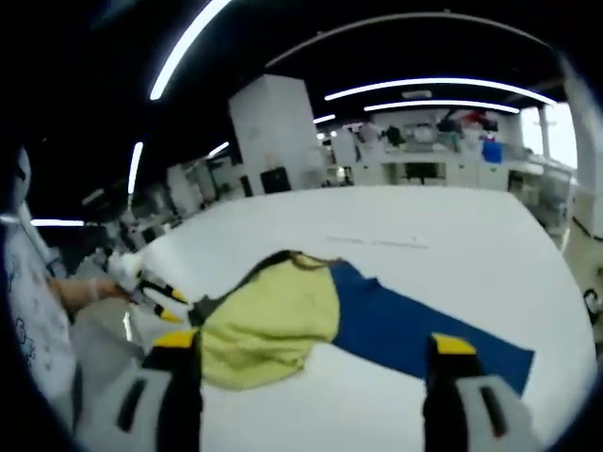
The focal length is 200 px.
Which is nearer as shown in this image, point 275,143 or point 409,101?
point 275,143

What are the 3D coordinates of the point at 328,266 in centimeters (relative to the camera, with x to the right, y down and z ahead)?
(3.8, 5.1, 43.9)

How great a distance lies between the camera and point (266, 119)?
256.6 cm

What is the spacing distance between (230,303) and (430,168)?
3.33 meters

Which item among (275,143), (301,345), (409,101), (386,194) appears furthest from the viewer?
(409,101)

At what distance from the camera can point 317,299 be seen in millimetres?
353

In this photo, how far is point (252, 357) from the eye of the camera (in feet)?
0.80

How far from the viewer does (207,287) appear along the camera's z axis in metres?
0.48

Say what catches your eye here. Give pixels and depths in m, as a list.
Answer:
- yellow garment (269, 320): 0.294 m
- blue sheet (414, 330): 0.242 m

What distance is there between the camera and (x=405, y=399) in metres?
0.16

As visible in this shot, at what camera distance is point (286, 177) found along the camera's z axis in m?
2.86

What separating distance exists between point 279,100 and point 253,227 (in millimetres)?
2714

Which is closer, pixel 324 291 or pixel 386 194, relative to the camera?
pixel 324 291

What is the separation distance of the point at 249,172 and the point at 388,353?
350.6 cm

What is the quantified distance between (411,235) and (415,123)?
6259 mm

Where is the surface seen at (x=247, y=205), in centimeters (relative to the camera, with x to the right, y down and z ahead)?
(-46.4, -27.2, 136.4)

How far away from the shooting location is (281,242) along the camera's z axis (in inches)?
25.19

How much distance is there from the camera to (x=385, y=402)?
163mm
